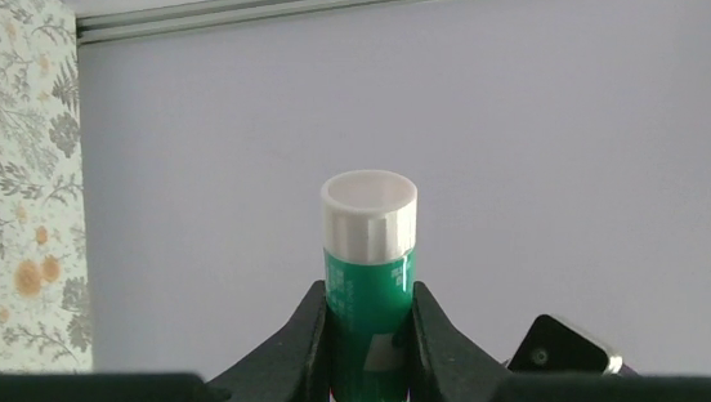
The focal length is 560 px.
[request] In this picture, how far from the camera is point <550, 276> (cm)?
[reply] 72.7
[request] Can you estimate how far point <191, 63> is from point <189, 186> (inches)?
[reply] 7.0
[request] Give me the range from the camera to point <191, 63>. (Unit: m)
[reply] 0.811
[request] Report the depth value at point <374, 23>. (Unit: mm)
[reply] 797
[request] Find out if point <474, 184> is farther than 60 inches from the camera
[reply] No
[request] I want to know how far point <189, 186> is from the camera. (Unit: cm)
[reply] 78.6
